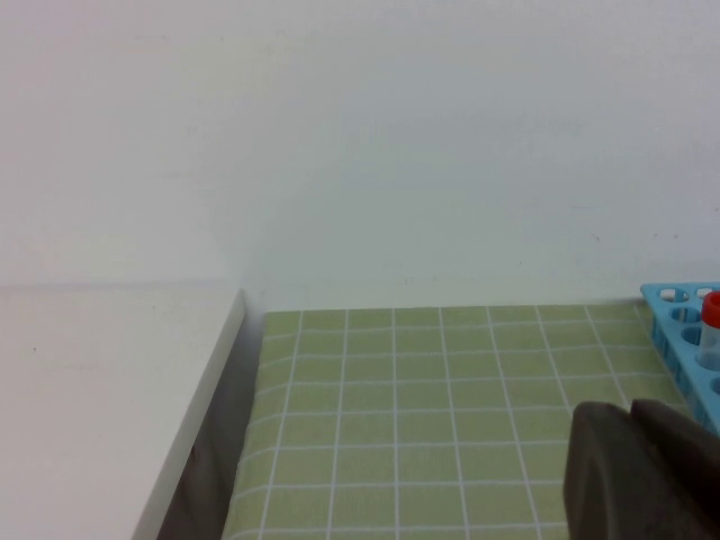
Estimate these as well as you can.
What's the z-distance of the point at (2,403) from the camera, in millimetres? I'd say 593 mm.
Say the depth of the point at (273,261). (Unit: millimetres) Roughly 738 mm from the viewpoint.
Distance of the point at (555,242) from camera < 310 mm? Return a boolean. False
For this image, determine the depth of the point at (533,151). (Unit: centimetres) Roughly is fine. Looks like 65 cm.
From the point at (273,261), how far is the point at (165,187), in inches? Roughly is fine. roughly 5 in
